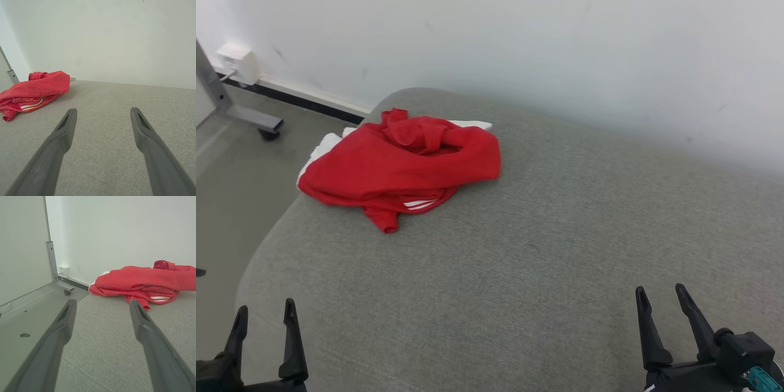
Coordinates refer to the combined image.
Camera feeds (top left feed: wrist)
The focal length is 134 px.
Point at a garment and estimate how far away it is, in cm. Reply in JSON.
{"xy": [34, 91], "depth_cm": 36.4}
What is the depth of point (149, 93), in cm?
35.0
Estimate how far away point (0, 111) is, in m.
0.406
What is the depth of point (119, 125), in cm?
25.6
